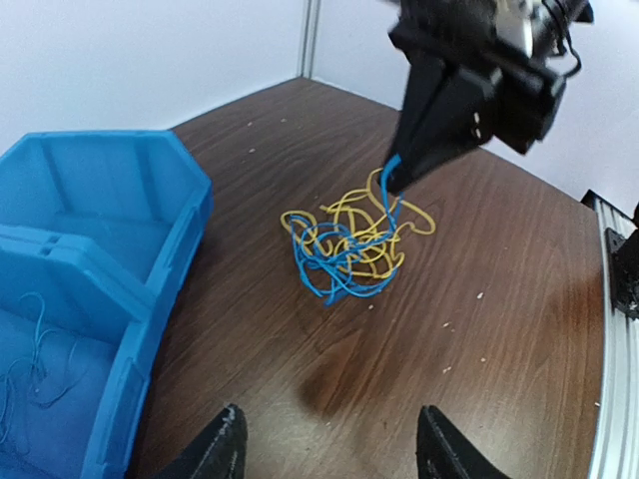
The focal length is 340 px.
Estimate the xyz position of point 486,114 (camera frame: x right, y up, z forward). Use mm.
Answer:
(83, 71, 153)

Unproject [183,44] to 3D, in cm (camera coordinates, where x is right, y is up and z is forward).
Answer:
(-24.1, 34.2, 45.4)

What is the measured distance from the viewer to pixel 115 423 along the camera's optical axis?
0.162 meters

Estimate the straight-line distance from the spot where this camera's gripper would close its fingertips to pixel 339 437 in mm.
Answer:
157

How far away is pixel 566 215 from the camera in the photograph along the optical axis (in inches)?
18.60

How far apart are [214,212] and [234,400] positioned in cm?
21.7

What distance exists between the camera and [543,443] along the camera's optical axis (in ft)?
0.730

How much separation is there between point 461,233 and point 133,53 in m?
0.535

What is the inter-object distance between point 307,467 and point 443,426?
17.5cm

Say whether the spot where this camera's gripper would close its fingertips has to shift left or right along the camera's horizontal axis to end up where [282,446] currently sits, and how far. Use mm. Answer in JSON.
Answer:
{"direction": "left", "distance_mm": 34}

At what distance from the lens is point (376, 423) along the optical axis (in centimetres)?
23.4

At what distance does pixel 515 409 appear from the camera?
0.246m

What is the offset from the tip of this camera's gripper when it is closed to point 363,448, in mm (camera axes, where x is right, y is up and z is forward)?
(26, -95, 126)

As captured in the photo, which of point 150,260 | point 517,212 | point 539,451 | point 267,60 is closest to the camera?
point 539,451

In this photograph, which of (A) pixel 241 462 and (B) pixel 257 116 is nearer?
(A) pixel 241 462

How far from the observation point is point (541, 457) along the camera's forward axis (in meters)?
0.214

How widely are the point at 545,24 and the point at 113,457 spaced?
352 mm

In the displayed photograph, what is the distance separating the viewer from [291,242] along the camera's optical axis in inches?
13.80

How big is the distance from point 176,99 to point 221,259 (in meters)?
0.366

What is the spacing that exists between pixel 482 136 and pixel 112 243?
1.174 feet

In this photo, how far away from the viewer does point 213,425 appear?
0.077m

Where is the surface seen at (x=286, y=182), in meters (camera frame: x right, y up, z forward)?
(-0.054, 0.086, 0.422)

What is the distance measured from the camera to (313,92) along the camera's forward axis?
64.4 cm

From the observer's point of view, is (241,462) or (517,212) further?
(517,212)

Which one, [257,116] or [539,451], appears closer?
[539,451]

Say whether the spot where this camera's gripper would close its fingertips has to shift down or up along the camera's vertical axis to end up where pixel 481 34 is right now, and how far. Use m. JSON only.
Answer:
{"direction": "up", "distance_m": 0.157}

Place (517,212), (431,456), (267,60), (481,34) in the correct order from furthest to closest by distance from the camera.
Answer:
1. (267,60)
2. (517,212)
3. (481,34)
4. (431,456)
